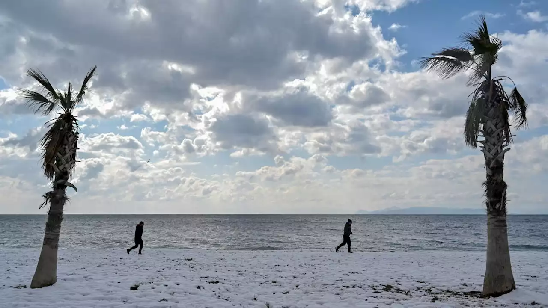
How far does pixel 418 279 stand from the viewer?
1351cm

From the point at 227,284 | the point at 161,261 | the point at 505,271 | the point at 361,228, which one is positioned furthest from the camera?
the point at 361,228

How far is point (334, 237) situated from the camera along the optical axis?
43938 mm

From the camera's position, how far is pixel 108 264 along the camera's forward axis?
1691 cm

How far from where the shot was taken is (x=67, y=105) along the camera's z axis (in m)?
12.0

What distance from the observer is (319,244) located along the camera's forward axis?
3491cm

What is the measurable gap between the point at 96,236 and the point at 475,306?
49.7 metres

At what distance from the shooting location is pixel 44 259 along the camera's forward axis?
11.1 m

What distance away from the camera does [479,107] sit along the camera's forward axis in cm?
1094

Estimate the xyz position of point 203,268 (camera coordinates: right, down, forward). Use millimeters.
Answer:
(-3071, 4994, 16156)

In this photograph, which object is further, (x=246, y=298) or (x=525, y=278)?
(x=525, y=278)

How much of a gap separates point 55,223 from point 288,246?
24.5 metres

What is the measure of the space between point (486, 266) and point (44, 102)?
47.9ft

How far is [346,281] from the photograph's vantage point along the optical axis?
13141 mm

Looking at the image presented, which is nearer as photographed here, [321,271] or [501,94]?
[501,94]

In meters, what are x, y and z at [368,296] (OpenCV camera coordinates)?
(2.72, 4.11, 10.69)

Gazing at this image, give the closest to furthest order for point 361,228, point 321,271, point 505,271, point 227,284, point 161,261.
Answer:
point 505,271
point 227,284
point 321,271
point 161,261
point 361,228

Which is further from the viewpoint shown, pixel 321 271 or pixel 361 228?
pixel 361 228

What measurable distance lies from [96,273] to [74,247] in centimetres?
2257

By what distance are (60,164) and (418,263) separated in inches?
630

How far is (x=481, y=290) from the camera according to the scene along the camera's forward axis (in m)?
11.5

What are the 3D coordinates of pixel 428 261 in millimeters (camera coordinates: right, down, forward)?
(8001, 5545, 19156)

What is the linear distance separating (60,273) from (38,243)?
95.6 ft
